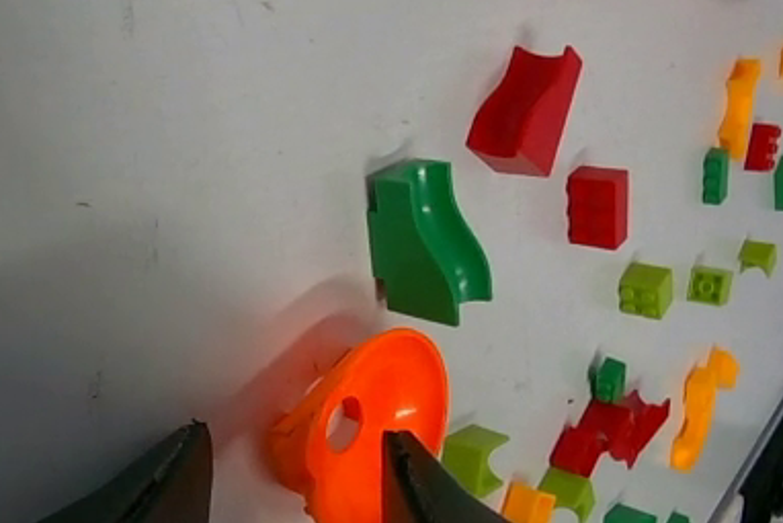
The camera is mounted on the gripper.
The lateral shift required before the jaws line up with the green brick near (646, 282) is five inches right.
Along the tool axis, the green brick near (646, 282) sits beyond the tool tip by five inches.
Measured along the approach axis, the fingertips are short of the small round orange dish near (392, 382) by one inch.
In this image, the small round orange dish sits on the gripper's right.
